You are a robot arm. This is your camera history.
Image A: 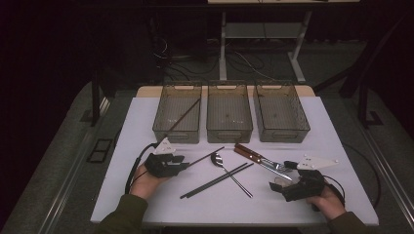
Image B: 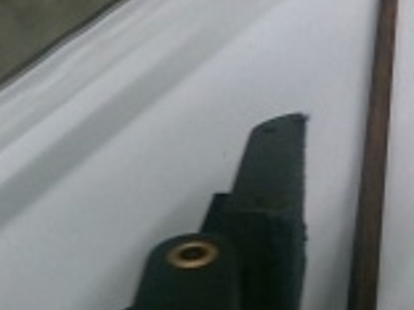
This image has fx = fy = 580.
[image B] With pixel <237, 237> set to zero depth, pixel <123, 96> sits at 8 centimeters.
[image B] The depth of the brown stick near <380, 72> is 15 centimeters.
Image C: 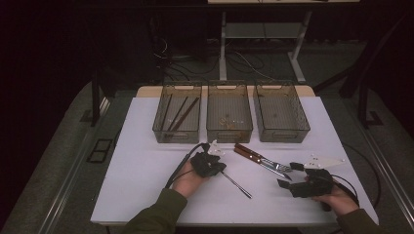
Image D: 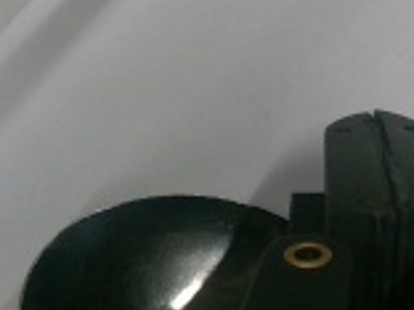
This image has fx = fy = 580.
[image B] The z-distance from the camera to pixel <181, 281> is 7 centimeters.
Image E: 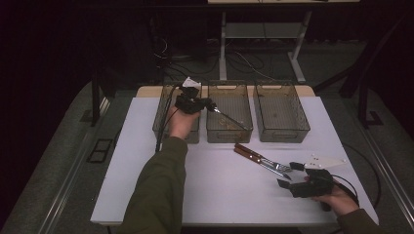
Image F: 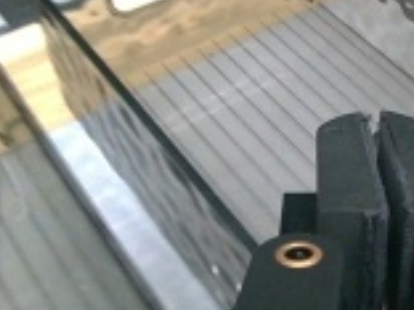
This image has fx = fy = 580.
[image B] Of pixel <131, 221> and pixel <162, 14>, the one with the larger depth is pixel <162, 14>.
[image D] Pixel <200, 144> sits 12 centimeters from the camera.
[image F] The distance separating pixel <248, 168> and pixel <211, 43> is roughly 8 centimeters.
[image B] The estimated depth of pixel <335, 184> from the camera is 14 centimeters.
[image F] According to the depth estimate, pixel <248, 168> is 26 centimeters from the camera.
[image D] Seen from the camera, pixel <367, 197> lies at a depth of 7 centimeters.
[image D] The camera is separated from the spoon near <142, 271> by 8 centimeters.
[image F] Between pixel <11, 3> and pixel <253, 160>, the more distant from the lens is pixel <11, 3>.
